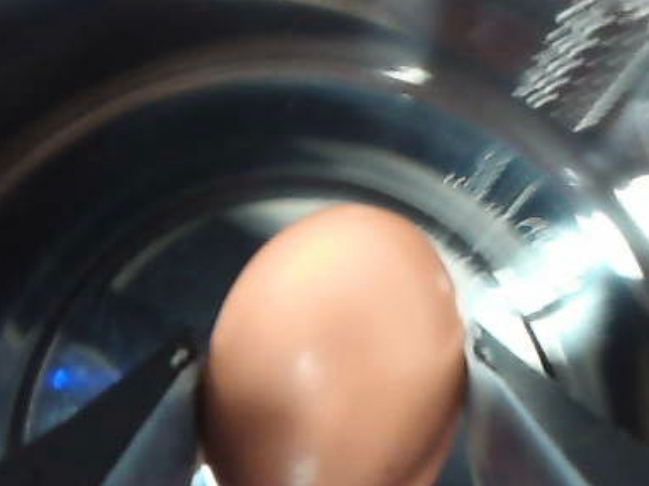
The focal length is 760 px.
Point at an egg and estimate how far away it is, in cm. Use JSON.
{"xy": [337, 372], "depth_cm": 10.3}
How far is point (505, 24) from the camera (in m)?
0.166
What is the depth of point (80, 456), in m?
0.087
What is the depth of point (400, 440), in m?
0.104
